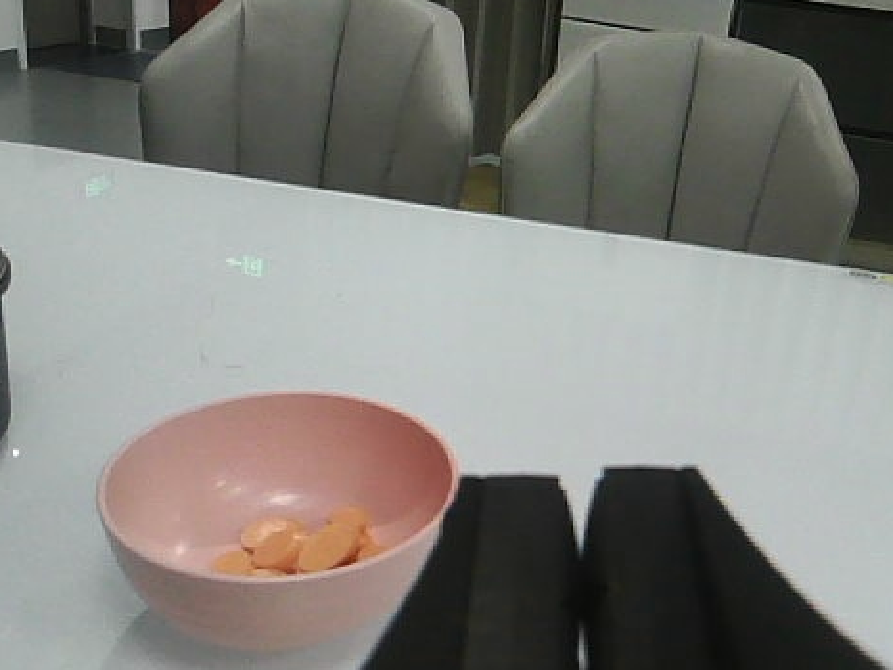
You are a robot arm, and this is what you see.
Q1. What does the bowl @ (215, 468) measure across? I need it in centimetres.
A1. 12.9

